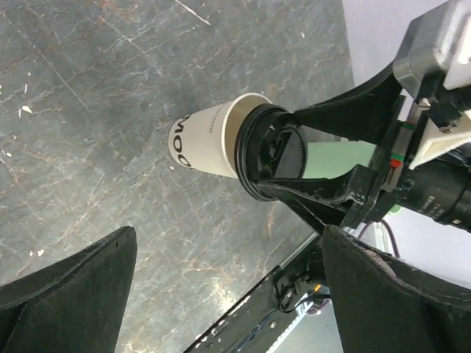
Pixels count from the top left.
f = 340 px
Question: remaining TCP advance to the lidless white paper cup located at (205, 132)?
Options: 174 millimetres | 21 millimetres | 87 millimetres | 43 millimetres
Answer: 174 millimetres

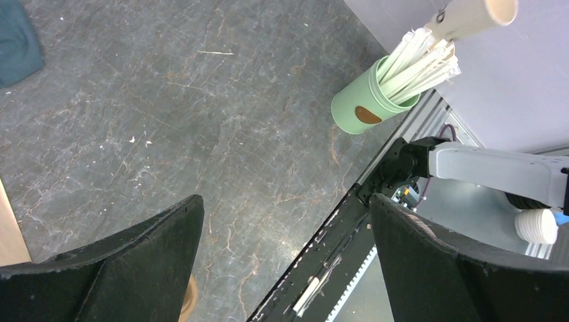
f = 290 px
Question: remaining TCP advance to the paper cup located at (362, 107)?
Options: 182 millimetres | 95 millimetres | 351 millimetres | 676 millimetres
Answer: 351 millimetres

